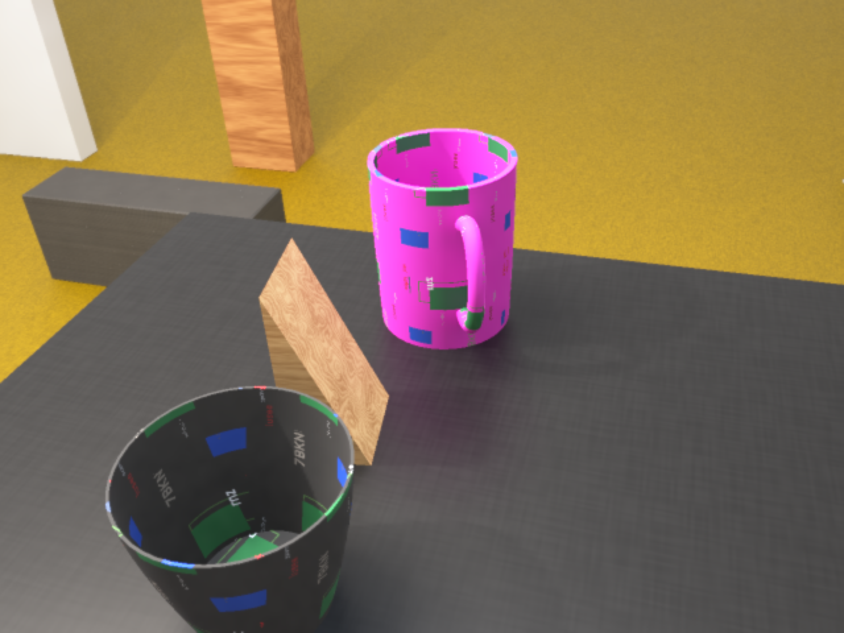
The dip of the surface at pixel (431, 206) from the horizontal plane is 90°.
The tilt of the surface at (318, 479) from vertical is 12°.
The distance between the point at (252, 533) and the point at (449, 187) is 0.21 m.
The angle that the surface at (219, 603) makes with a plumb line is 10°.
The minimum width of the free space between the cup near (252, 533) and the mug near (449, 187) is 0.13 m.
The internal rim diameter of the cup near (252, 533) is 0.09 m.
